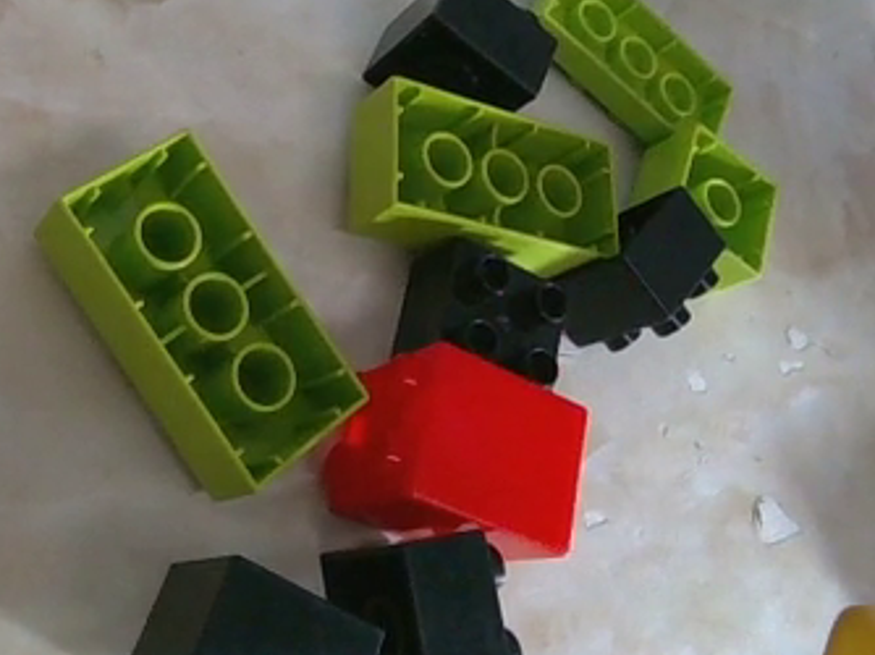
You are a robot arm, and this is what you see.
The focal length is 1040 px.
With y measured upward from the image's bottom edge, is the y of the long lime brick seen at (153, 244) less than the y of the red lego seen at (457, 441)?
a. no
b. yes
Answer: a.
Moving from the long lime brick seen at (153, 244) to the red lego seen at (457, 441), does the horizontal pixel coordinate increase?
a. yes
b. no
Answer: a.
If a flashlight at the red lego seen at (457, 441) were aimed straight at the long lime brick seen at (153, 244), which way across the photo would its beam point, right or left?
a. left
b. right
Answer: a.
